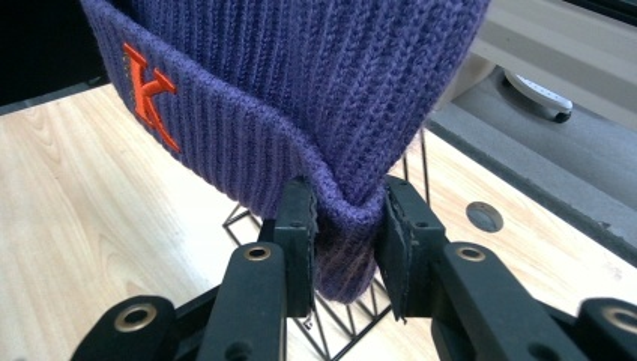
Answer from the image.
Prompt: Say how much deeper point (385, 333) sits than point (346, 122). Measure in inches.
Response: about 9.3 inches

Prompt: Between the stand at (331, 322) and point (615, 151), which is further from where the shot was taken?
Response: point (615, 151)

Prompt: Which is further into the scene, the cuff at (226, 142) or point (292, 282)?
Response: the cuff at (226, 142)

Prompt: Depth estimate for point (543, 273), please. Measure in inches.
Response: about 15.0 inches

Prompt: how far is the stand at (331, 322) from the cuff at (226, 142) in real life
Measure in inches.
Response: about 9.6 inches

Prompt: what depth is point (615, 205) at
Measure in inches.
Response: about 49.5 inches

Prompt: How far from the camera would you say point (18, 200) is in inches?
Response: about 15.0 inches

